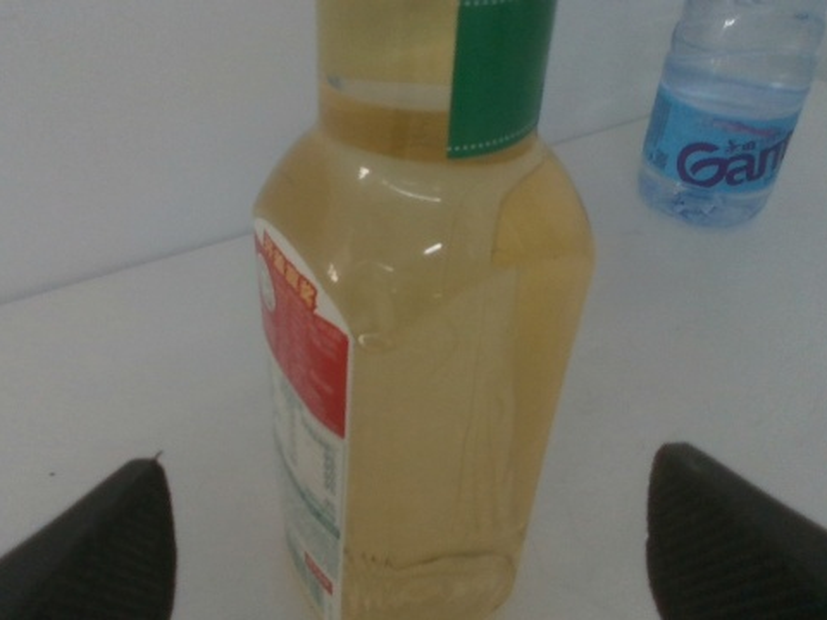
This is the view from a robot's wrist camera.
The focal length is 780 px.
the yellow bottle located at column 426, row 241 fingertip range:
8.8cm
